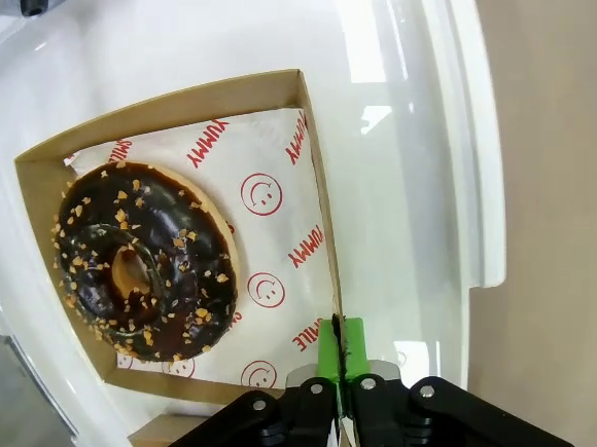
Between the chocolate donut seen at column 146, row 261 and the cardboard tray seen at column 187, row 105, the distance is 6 cm.
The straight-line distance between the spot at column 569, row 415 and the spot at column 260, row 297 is 23 cm.
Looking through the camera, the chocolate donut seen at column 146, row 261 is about 14 cm away.
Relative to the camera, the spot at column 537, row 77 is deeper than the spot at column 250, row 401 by 3 cm.
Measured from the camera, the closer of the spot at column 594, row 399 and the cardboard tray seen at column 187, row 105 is the cardboard tray seen at column 187, row 105.
